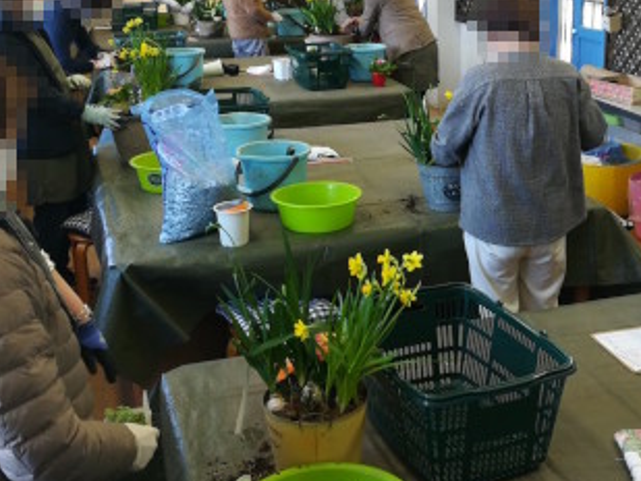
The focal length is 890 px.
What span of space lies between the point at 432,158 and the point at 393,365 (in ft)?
4.61

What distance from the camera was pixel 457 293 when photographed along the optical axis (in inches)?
70.5

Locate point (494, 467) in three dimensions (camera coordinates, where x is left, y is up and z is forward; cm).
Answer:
(-28, -37, 144)

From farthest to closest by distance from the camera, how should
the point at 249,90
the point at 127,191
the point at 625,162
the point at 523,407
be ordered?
1. the point at 625,162
2. the point at 249,90
3. the point at 127,191
4. the point at 523,407

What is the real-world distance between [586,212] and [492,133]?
494mm

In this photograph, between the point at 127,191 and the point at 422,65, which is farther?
the point at 422,65

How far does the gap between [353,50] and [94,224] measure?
2.19 meters

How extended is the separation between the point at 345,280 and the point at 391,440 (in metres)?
1.16

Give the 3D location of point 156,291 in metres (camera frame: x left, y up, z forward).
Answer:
(0.46, -0.14, 2.62)

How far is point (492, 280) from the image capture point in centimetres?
273

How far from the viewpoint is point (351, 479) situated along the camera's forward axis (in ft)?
4.48

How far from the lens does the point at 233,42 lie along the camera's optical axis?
254 inches

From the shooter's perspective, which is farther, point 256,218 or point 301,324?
point 256,218

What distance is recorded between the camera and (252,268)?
2590 mm

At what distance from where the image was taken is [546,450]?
1.48 metres

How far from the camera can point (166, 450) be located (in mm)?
1764

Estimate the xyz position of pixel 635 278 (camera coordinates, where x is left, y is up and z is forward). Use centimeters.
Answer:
(-107, -13, 294)

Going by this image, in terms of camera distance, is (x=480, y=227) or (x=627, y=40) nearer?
(x=480, y=227)

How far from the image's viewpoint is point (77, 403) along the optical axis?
142 cm

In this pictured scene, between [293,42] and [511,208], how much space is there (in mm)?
4149

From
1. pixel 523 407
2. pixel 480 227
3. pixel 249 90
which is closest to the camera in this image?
pixel 523 407

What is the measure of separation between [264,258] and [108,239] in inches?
20.0

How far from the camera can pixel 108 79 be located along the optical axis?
485 cm
